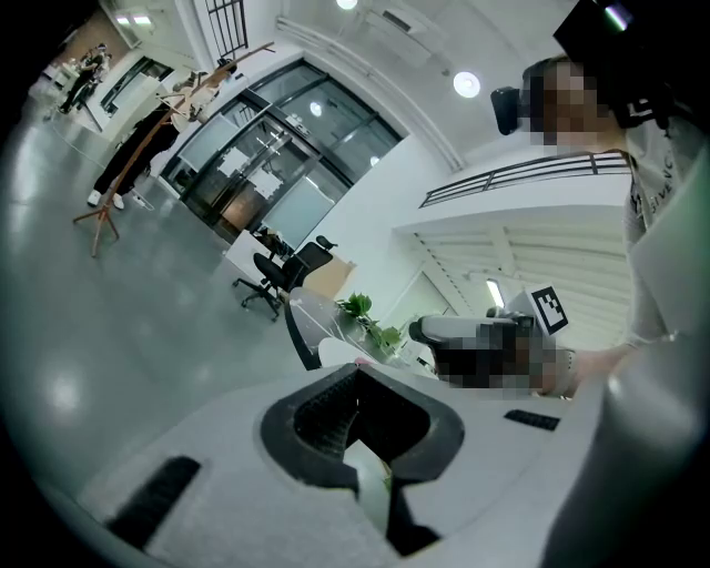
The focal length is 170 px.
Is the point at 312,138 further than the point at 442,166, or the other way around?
the point at 442,166

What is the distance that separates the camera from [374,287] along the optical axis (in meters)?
3.532

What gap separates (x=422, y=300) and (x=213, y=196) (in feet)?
17.055

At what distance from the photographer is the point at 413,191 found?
3.392m

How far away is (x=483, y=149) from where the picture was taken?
100.30 inches

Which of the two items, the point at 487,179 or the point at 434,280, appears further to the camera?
the point at 434,280

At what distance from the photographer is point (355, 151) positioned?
316.8 cm

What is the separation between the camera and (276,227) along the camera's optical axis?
304.7 centimetres

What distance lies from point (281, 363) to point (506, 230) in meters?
2.991

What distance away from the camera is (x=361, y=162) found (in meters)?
3.252

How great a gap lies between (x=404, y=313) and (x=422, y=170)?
347.8 centimetres

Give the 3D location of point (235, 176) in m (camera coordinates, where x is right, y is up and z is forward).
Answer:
(-2.358, 2.095, 2.556)

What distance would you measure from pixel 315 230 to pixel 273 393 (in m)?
3.197

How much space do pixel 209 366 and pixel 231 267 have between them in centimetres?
178.0

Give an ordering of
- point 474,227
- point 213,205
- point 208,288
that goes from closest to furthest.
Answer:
point 208,288, point 474,227, point 213,205

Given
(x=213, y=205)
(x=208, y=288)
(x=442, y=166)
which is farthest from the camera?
(x=442, y=166)

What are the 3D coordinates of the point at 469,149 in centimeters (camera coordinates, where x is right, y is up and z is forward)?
(264.6, 311.3, 281.4)

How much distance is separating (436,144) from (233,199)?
15.238ft

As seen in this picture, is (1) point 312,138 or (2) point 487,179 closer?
(2) point 487,179

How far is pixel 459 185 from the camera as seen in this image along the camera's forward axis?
268.1cm

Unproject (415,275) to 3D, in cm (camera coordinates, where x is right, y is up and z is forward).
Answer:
(140.9, 17.5, 381.9)

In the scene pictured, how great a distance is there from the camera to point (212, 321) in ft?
3.567

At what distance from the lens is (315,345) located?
0.197 meters
